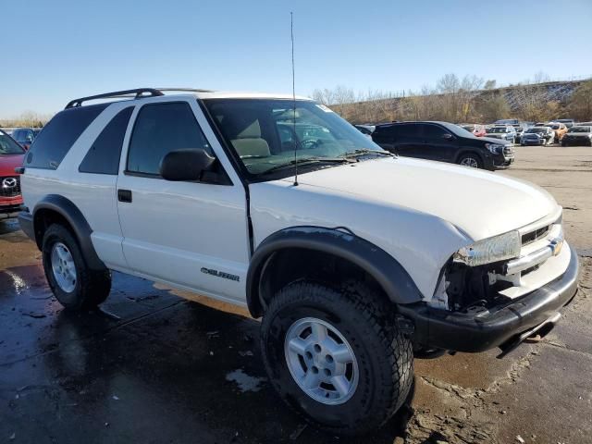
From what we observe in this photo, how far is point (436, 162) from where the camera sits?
3836 millimetres

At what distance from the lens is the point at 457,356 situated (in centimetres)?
363

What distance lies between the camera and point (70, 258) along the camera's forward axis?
15.2ft

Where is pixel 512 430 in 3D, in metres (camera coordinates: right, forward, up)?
(1.22, 2.70, -1.18)

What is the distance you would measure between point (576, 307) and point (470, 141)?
36.6ft

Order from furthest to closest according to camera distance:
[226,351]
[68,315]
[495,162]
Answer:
[495,162]
[68,315]
[226,351]

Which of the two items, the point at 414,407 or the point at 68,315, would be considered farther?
the point at 68,315

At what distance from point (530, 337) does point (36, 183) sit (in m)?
4.53

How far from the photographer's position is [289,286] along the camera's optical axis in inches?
109

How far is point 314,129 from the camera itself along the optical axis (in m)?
3.75

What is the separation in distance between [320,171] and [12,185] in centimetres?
754

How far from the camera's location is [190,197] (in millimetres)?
3271

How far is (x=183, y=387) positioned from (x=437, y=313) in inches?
74.0

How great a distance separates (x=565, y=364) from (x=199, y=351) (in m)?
2.73

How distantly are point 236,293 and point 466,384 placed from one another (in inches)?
65.7

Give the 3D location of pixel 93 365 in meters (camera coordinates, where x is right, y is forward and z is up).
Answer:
(-1.53, 3.61, -1.09)

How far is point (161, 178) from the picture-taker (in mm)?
3502

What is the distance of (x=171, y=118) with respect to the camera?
3.60 m

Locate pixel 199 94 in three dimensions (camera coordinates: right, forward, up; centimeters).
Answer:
(-71, 350, 93)

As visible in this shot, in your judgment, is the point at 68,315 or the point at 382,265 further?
the point at 68,315

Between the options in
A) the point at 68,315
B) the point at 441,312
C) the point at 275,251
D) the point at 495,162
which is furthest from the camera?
the point at 495,162

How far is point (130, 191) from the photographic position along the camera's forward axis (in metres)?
3.71

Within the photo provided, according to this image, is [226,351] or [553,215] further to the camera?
[226,351]
